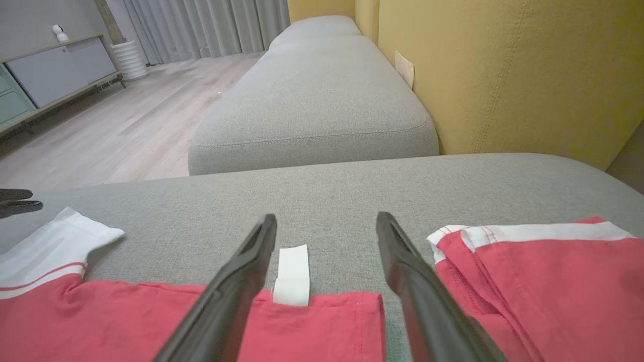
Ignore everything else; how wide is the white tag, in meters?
0.026 m
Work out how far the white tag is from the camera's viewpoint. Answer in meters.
0.202 m
